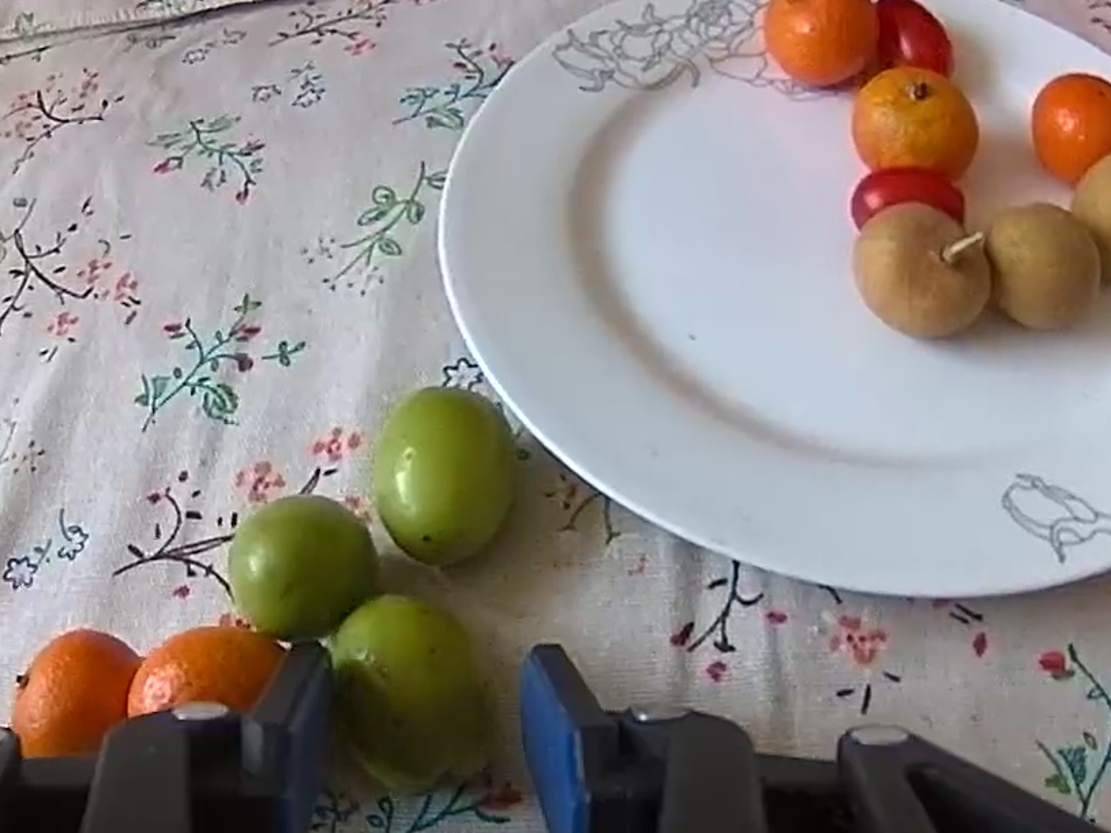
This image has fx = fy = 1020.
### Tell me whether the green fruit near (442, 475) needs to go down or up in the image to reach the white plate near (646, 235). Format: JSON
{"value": "up"}

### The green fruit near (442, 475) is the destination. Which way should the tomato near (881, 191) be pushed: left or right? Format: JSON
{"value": "left"}

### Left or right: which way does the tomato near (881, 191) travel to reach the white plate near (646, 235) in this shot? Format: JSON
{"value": "left"}

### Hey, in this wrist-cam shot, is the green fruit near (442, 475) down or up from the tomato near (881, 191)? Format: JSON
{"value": "down"}

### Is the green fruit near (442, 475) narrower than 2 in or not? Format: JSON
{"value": true}

